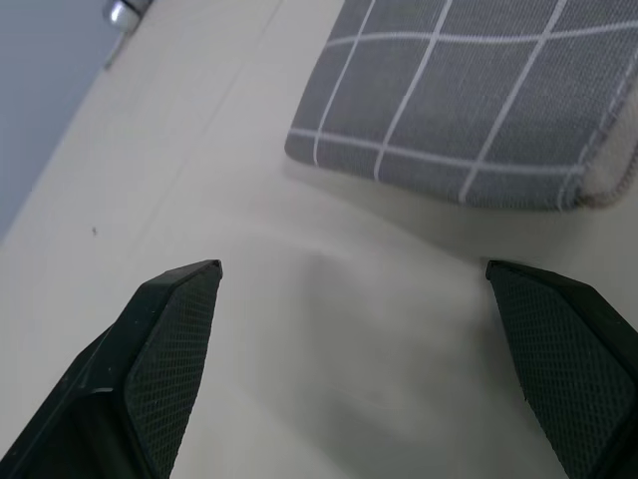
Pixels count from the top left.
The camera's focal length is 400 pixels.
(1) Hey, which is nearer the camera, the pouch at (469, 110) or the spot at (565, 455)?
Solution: The spot at (565, 455)
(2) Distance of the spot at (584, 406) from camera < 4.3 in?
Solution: Yep
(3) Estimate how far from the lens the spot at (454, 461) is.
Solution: 89 mm
